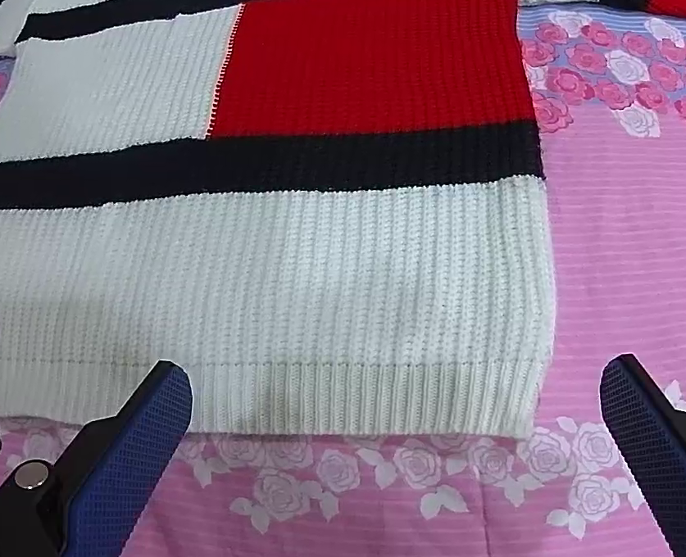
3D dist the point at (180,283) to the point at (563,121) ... 21.1 cm.
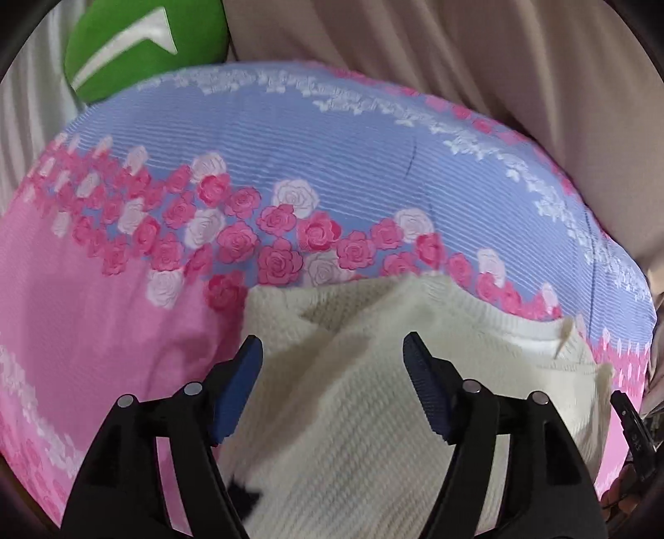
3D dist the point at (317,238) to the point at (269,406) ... 12.2 cm.
